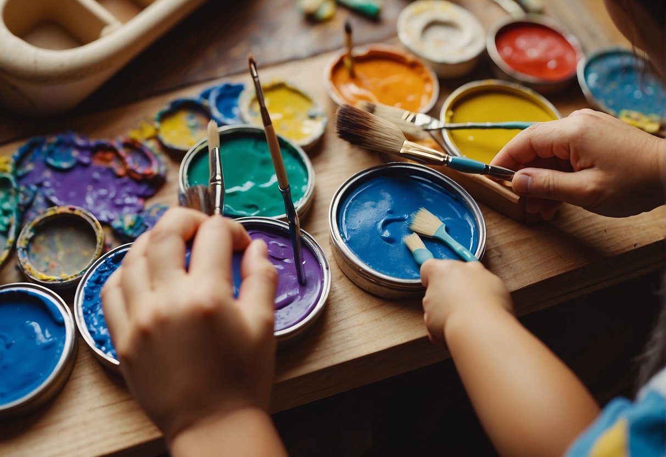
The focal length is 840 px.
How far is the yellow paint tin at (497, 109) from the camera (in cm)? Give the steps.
Opposite edges: (439, 117), (561, 117)
Actual size across the view ≈ 8.1 cm
Size in the image = 561 - 439 = 122 px
Depth = focal length · actual size / size in the image = 840 · 8.1 / 122 = 55.8 cm
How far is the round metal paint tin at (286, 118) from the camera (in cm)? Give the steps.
Opposite edges: (243, 91), (325, 129)
Actual size across the view ≈ 5.9 cm
Size in the image = √((325 - 243)² + (129 - 91)²) = 90 px
Depth = focal length · actual size / size in the image = 840 · 5.9 / 90 = 55.1 cm
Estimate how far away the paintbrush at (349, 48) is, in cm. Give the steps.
Opposite edges: (346, 19), (350, 77)
Actual size across the view ≈ 3.9 cm
Size in the image = √((350 - 346)² + (77 - 19)²) = 58 px
Depth = focal length · actual size / size in the image = 840 · 3.9 / 58 = 56.5 cm
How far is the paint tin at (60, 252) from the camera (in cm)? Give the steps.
Opposite edges: (15, 246), (104, 245)
Actual size across the view ≈ 5.2 cm
Size in the image = √((104 - 15)² + (246 - 245)²) = 89 px
Depth = focal length · actual size / size in the image = 840 · 5.2 / 89 = 49.1 cm
